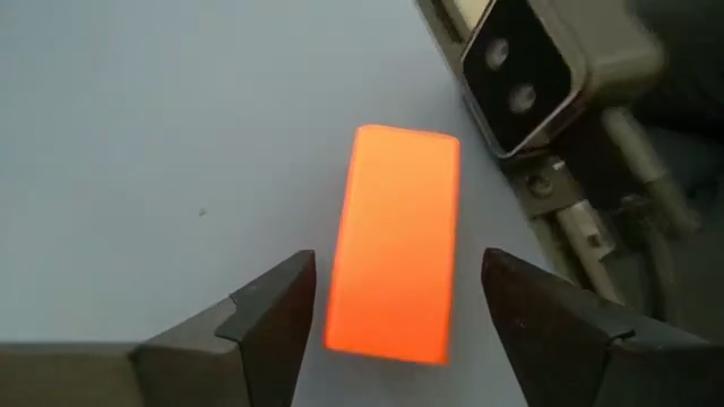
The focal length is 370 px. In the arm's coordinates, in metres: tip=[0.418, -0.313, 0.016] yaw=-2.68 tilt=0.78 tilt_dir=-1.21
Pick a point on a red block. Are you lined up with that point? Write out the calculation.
Red block: pixel (394, 243)
Where the gripper would land if lowered straight down: (399, 271)
Offset right in the picture ≈ -0.004 m
Offset up in the picture ≈ 0.003 m
Picture right, in the arm's axes = (cos(yaw), sin(yaw)) = (cos(-2.68), sin(-2.68)) = (-0.895, -0.445)
Picture up, in the arm's axes = (-sin(yaw), cos(yaw)) = (0.445, -0.895)
Move = offset right × picture right + offset up × picture up = -0.004 × (-0.895, -0.445) + 0.003 × (0.445, -0.895) = (0.005, -0.001) m
Target = tip + move = (0.418, -0.313) + (0.005, -0.001) = (0.423, -0.314) m
Length of the move = √(0.005² + (-0.001)²) = 0.005 m
Lined up (within 0.02 m)? 0.005 < 0.02, so yes
